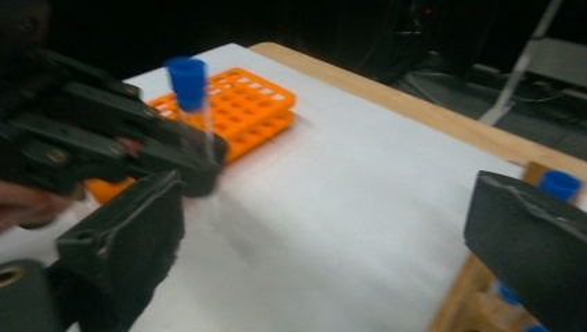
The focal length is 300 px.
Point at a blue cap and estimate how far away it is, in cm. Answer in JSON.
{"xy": [186, 68], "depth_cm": 12.2}
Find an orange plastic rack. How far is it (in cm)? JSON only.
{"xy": [251, 104], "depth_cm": 36.1}
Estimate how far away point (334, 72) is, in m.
0.568
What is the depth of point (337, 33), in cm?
149.7
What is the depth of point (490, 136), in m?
0.421
